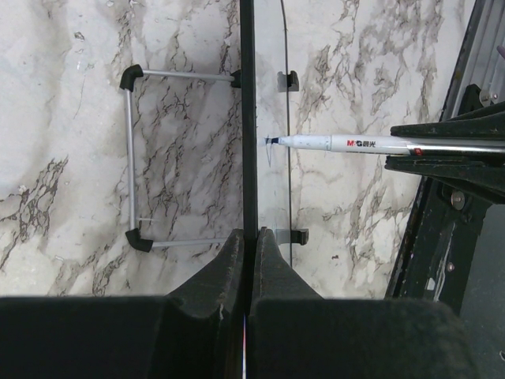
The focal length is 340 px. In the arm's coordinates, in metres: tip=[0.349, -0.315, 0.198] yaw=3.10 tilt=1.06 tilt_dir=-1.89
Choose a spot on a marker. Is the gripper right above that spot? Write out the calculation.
Marker: pixel (388, 145)
Where the gripper would land: (171, 237)
Gap right in the image: about 0.073 m
Gap up in the image: about 0.047 m
Image right, in the arm's axes = (cos(yaw), sin(yaw)) = (cos(3.10), sin(3.10)) = (-0.999, 0.042)
Image up, in the arm's axes = (-sin(yaw), cos(yaw)) = (-0.042, -0.999)
Move = gap right * image right + gap up * image up = 0.073 * (-0.999, 0.042) + 0.047 * (-0.042, -0.999) = (-0.075, -0.044) m
Goal = tip + move = (0.349, -0.315) + (-0.075, -0.044) = (0.274, -0.359) m
Length of the move = sqrt((-0.075)^2 + (-0.044)^2) = 0.087 m
Lined up (within 0.02 m)? 0.087 >= 0.02, so no
